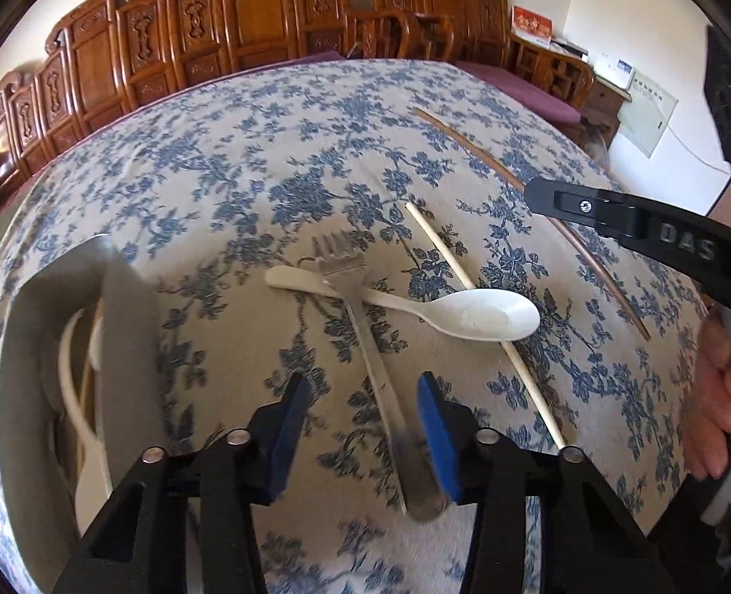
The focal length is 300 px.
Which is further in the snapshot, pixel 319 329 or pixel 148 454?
pixel 319 329

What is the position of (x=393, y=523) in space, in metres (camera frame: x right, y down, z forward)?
(0.013, 0.103, 0.106)

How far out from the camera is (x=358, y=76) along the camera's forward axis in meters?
0.408

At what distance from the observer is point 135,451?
85 mm

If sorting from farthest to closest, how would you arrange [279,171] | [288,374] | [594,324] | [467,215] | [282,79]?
1. [282,79]
2. [279,171]
3. [467,215]
4. [594,324]
5. [288,374]

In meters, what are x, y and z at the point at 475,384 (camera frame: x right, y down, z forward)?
(0.058, 0.046, 0.145)

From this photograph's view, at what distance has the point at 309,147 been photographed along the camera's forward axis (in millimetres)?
260

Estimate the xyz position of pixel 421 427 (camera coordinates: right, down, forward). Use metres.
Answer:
(0.027, 0.063, 0.132)

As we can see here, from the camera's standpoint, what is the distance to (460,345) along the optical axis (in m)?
0.157

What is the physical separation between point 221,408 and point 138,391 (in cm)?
4.5

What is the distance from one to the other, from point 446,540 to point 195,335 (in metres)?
0.173

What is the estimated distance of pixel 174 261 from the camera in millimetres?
181

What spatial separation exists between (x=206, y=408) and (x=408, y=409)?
104 mm

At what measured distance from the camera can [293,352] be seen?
0.495 feet

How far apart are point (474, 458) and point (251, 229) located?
0.192 metres

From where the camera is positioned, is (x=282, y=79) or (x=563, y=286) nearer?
(x=563, y=286)

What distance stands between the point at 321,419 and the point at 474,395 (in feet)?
0.257

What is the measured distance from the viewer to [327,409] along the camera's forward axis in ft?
0.445

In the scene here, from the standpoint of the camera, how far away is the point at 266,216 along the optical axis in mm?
205

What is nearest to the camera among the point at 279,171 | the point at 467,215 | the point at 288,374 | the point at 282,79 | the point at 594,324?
the point at 288,374

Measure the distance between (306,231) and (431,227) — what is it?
0.284 feet

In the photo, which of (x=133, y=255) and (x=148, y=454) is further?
(x=133, y=255)

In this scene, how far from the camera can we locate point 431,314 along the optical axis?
6.41 inches
